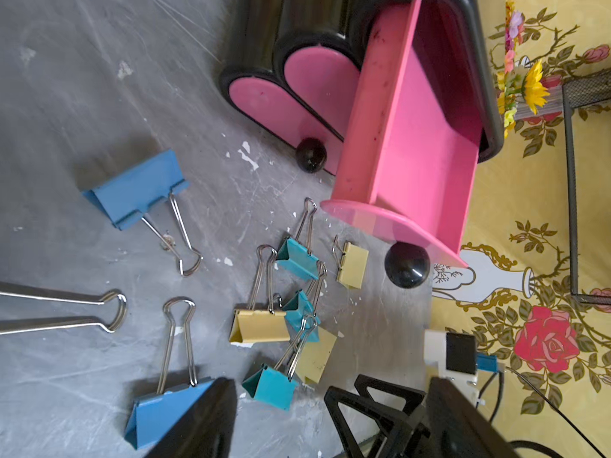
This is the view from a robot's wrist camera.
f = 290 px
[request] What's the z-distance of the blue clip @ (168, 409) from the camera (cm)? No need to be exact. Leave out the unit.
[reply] 19
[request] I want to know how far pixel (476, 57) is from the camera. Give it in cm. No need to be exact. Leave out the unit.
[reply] 16
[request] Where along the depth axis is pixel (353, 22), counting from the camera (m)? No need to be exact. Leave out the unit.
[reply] 0.15
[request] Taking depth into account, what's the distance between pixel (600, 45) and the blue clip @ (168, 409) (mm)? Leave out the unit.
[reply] 913
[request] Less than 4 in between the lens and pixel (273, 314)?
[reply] Nope
